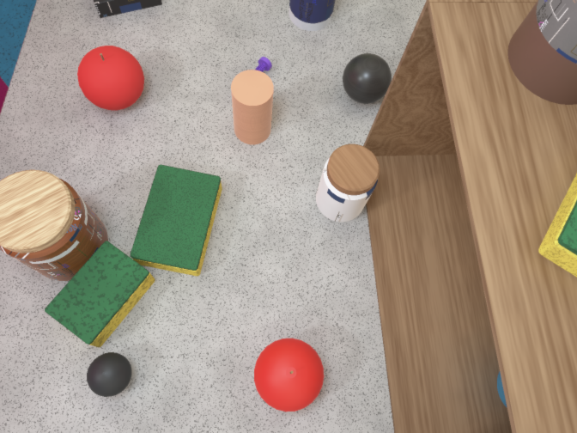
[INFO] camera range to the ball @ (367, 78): 0.603 m.
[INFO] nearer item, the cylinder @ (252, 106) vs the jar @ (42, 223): The jar.
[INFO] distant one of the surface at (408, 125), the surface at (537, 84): The surface at (408, 125).
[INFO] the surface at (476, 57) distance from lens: 0.364 m.
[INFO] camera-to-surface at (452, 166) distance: 0.627 m.
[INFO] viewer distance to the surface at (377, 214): 0.598 m.
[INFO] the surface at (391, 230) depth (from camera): 0.592 m.
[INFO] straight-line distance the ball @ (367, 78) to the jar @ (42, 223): 0.395 m.
